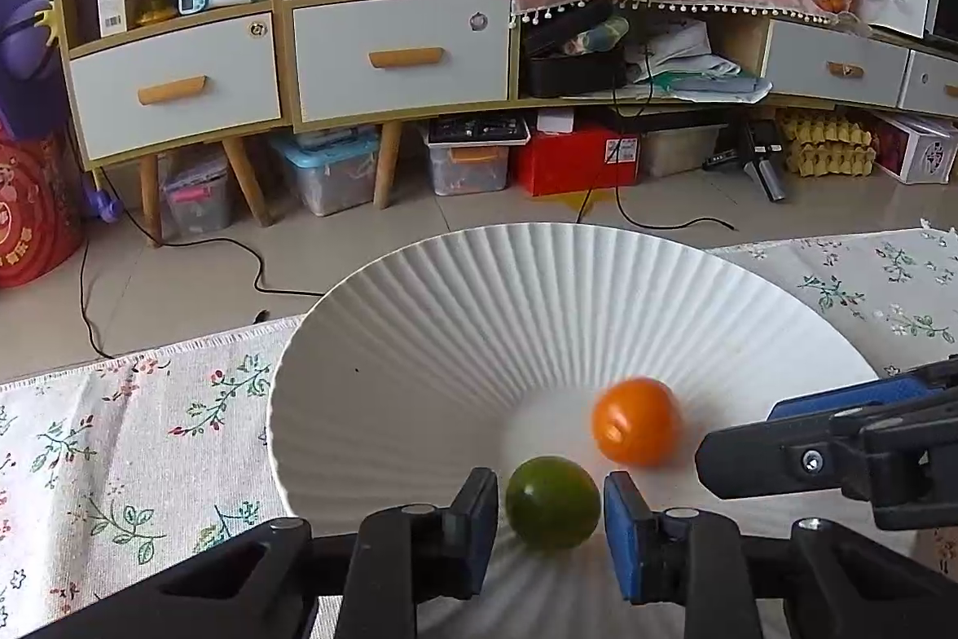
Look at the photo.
The orange fruit near (635, 421) width? Roughly is fine.
0.03 metres or so.
Pick the farther one: the green fruit near (552, 503) or the white ribbed plate near (485, 318).
The white ribbed plate sits farther back.
